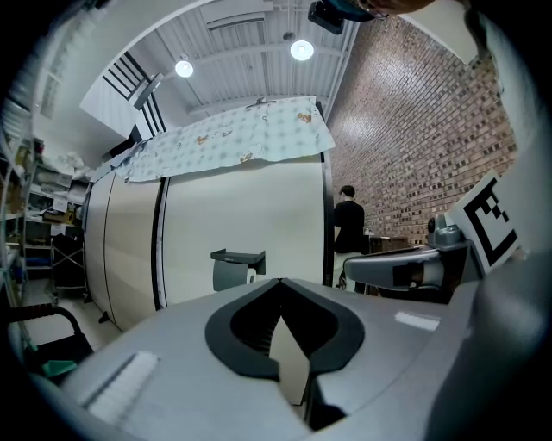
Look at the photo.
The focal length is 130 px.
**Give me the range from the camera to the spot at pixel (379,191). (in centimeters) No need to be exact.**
201 cm

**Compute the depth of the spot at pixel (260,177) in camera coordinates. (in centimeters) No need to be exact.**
53 cm

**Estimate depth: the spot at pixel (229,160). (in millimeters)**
541 mm

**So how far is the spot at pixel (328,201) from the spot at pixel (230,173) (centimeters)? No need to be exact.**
44 cm

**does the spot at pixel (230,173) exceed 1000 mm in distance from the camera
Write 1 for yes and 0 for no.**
0

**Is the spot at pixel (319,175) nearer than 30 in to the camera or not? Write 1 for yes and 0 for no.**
1

